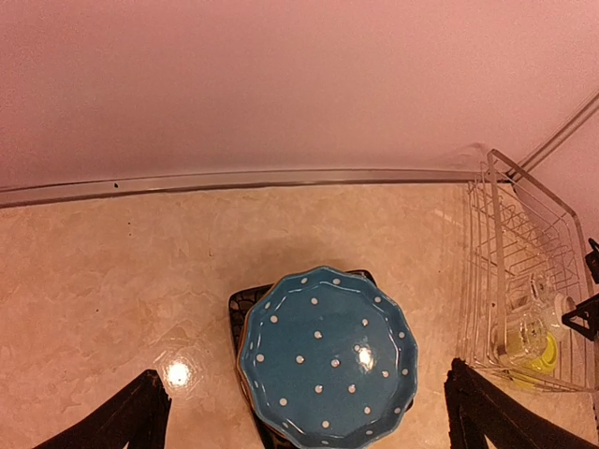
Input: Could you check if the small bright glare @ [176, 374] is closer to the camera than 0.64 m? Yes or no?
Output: Yes
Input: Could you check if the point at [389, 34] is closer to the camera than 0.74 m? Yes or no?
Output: Yes
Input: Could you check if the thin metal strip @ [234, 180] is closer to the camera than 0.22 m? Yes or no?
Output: No
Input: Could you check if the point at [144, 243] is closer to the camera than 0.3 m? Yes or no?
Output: No
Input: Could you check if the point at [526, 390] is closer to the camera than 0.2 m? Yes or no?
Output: No
